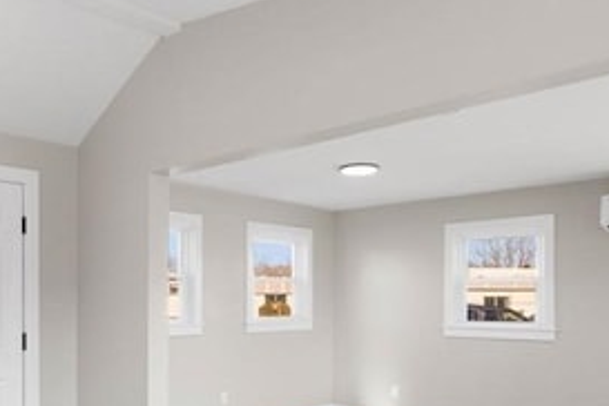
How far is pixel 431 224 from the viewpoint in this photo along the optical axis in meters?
6.64

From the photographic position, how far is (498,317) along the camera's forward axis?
6168mm

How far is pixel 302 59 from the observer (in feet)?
10.0

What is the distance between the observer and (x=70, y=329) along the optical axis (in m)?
4.10

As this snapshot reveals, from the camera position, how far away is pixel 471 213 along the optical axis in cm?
637

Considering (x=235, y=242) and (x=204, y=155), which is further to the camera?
(x=235, y=242)

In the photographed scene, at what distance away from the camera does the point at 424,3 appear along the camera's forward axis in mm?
2680

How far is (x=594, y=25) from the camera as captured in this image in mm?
2253

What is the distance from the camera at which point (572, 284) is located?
5.70 metres

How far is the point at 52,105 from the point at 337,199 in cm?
347

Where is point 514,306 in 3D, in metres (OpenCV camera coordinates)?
(1.98, 1.03, 6.09)

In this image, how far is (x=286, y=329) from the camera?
22.0 ft

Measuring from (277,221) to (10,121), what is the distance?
3.37 meters

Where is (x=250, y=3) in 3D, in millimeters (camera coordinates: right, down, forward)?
(-284, -956, 3235)

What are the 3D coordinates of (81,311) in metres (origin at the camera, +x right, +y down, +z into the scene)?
(-1.56, 0.76, 4.12)

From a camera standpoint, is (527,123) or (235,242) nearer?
(527,123)

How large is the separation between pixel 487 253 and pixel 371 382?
190 cm

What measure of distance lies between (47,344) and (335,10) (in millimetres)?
2774

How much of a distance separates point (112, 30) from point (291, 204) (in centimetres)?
368

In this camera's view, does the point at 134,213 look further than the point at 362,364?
No

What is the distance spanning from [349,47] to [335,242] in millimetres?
4665
